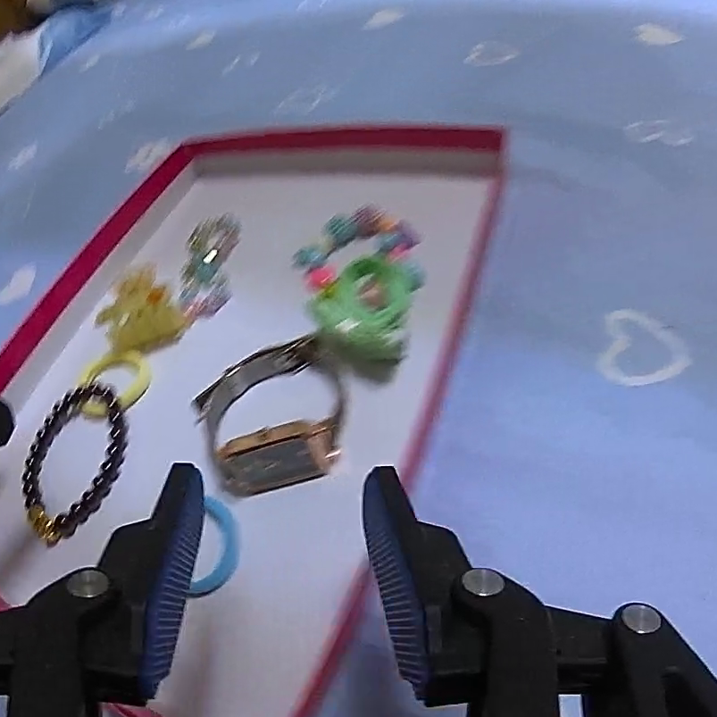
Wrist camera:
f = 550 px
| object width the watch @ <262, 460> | 5.7 cm |
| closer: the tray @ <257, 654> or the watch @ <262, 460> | The tray |
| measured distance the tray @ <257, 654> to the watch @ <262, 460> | 6.5 cm |
